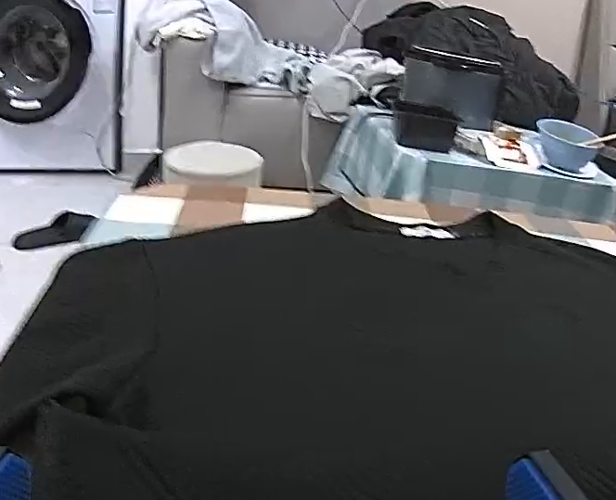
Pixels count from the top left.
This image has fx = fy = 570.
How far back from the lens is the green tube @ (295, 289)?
not in view
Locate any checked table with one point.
(190, 215)
